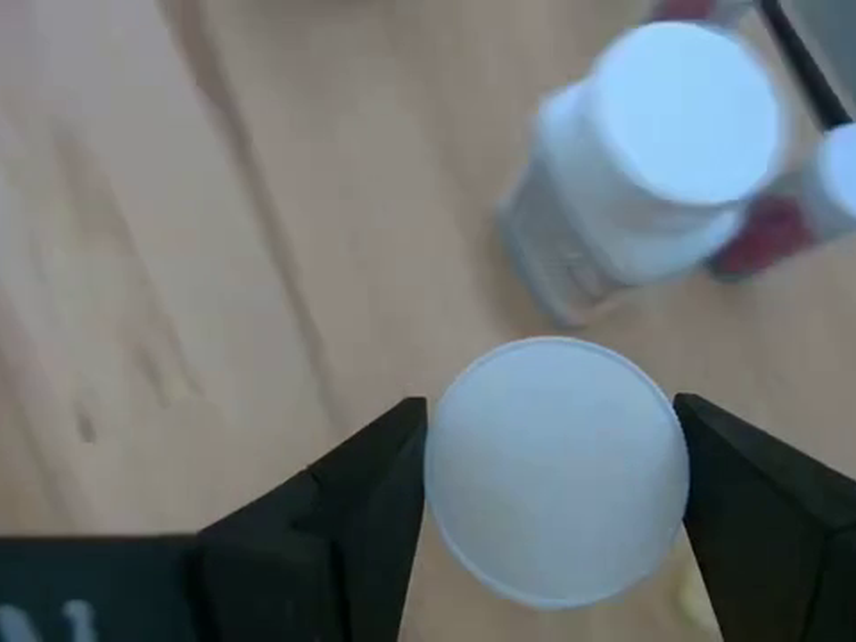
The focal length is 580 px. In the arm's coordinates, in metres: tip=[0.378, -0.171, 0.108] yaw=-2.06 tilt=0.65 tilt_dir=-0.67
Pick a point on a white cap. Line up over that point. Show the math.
White cap: at (555, 443)
Where the gripper would land: (546, 424)
Error right in the image ≈ -0.002 m
Error up in the image ≈ -0.005 m
Image right, in the arm's axes = (cos(yaw), sin(yaw)) = (cos(-2.06), sin(-2.06)) = (-0.470, -0.883)
Image up, in the arm's axes = (-sin(yaw), cos(yaw)) = (0.883, -0.470)
Move = error right × image right + error up × image up = -0.002 × (-0.470, -0.883) + (-0.005) × (0.883, -0.470) = (-0.003, 0.004) m
New position = tip + move = (0.378, -0.171) + (-0.003, 0.004) = (0.375, -0.167) m
Distance to move = √((-0.003)² + 0.004²) = 0.005 m
Lined up already (within 0.02 m)? 0.005 < 0.02, so yes
